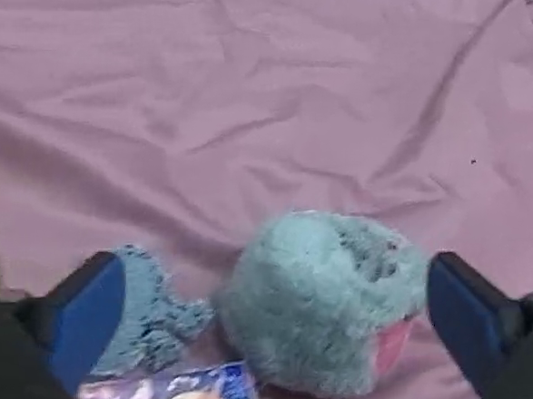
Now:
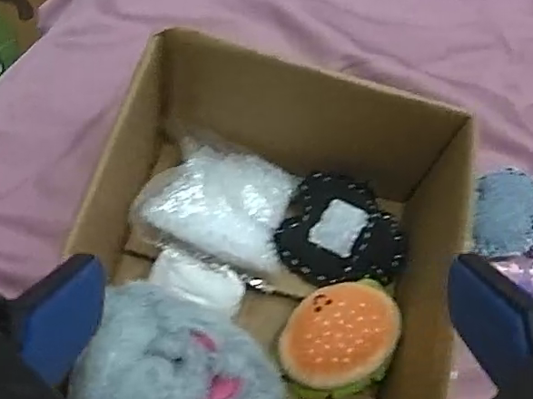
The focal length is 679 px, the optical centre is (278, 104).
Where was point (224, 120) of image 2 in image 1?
out of view
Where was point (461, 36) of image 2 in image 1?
[96, 61]
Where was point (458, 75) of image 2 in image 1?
[80, 114]
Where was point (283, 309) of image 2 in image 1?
out of view
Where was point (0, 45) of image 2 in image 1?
out of view
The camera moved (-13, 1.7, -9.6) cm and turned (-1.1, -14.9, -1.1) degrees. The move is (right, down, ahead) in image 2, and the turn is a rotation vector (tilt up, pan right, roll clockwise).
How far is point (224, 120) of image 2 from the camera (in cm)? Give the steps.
Match in image 1: out of view, so can't triangulate
Depth by eye: about 34.4 cm
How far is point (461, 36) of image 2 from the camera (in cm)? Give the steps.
Match in image 1: (96, 61)
Lens distortion: too large to triangulate
Depth by eye: about 45.7 cm
